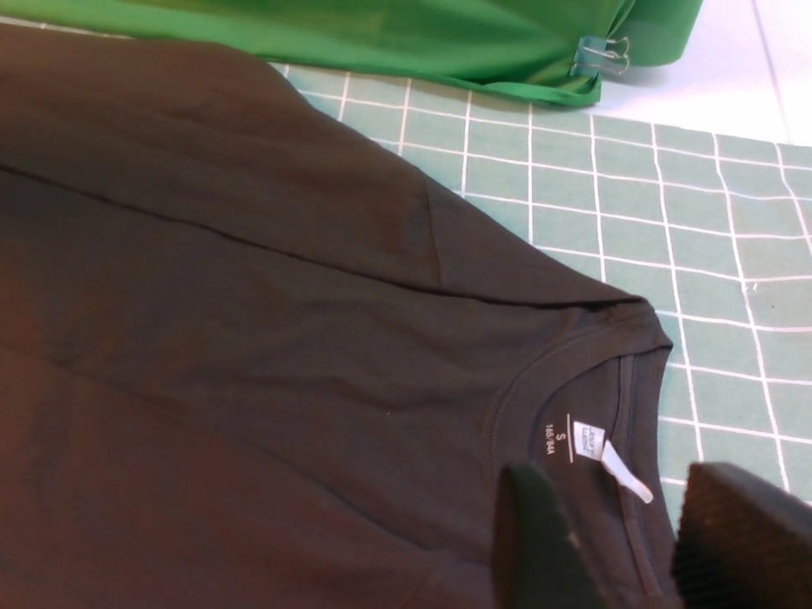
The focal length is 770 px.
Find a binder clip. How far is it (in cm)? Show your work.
Location: (601, 56)
Opposite edges: (574, 57), (628, 57)
Size in the image = 628 - 574 = 54 px
Real size ~ 4.2 cm
Depth = focal length * real size / size in the image = 770 * 4.2 / 54 = 59.9 cm
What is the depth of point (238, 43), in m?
0.609
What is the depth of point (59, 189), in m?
0.510
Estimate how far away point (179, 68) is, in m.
0.582
